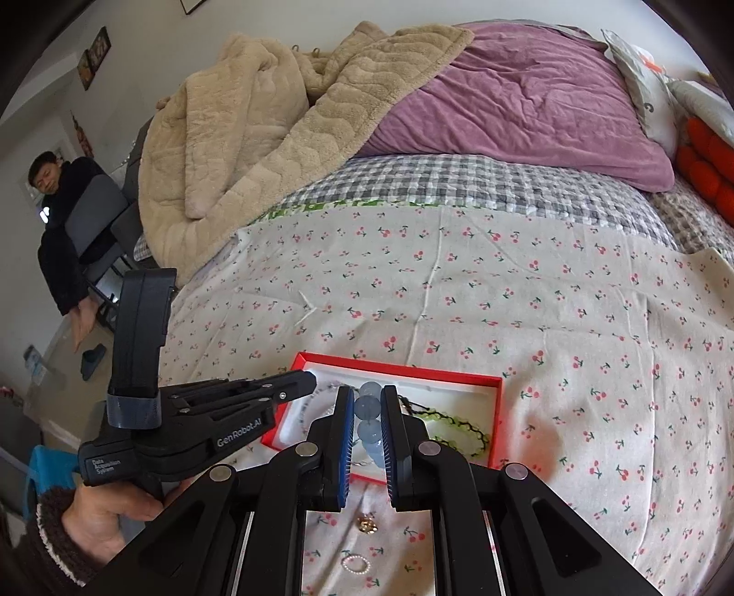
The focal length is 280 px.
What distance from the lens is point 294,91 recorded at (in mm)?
636

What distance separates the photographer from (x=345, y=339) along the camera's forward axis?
0.318 metres

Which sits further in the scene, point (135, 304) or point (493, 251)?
point (493, 251)

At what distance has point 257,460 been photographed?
0.802ft

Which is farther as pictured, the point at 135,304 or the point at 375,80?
the point at 375,80

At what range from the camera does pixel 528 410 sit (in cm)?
21.6

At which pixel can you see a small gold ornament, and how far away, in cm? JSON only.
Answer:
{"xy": [367, 523], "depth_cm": 19.4}

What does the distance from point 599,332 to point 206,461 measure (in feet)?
1.157

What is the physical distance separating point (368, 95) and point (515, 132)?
329 millimetres

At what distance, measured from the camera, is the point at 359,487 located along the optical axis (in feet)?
0.707

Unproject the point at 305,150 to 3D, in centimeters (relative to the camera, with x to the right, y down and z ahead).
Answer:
(-14.3, -39.3, 54.8)

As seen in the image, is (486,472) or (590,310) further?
(590,310)

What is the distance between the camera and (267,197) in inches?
20.55

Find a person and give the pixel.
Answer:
(59, 220)

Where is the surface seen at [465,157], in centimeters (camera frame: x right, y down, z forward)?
(19.0, -32.3, 45.9)

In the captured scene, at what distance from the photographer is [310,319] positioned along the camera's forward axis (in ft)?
1.117

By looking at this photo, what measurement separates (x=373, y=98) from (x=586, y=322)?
59.3 cm

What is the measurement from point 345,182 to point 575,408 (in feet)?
1.638

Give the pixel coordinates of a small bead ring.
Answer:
[353, 563]

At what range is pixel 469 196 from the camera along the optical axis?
0.375m

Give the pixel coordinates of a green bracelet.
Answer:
[463, 423]
